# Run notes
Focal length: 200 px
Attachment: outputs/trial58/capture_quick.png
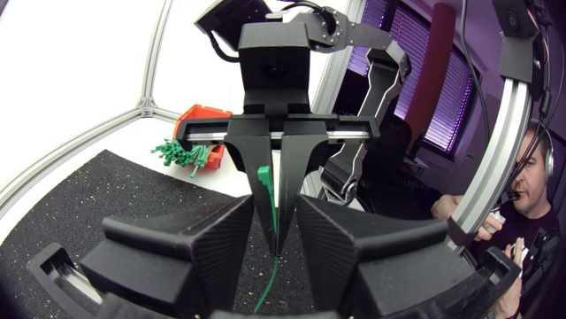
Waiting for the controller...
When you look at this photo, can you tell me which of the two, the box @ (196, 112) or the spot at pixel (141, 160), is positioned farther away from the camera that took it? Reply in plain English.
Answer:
The box @ (196, 112) is deeper.
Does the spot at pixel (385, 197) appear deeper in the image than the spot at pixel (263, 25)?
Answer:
Yes.
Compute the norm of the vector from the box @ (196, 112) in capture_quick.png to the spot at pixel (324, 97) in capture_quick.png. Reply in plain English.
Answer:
Somewhere around 18.4 inches.
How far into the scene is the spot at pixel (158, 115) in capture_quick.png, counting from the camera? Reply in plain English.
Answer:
That's 29.8 inches.
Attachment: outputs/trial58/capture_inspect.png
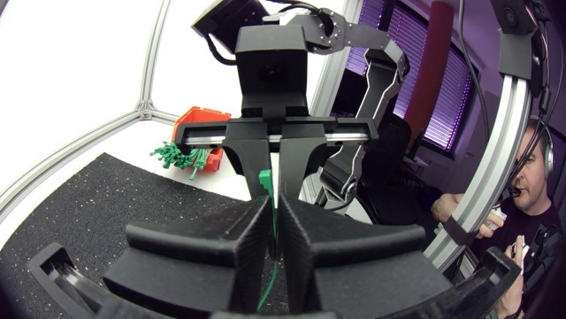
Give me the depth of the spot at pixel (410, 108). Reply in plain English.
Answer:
77.0 inches or so.
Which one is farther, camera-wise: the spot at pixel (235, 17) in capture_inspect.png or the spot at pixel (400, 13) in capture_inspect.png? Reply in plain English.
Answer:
Looks like the spot at pixel (400, 13) in capture_inspect.png.
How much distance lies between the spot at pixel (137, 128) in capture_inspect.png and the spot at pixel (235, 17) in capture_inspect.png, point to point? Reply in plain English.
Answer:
Somewhere around 27.8 inches.
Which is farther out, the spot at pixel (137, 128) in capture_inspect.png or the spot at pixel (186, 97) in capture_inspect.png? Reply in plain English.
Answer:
The more distant is the spot at pixel (186, 97) in capture_inspect.png.
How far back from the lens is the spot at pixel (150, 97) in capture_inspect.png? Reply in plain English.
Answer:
I'd estimate 29.5 inches.
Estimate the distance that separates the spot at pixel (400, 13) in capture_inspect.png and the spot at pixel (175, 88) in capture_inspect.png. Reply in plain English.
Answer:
Estimated: 114.6 inches.
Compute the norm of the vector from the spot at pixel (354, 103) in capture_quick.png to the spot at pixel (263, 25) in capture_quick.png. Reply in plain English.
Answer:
I'd say 80.2 inches.
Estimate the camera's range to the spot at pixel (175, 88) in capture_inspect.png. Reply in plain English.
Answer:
It's 29.3 inches away.
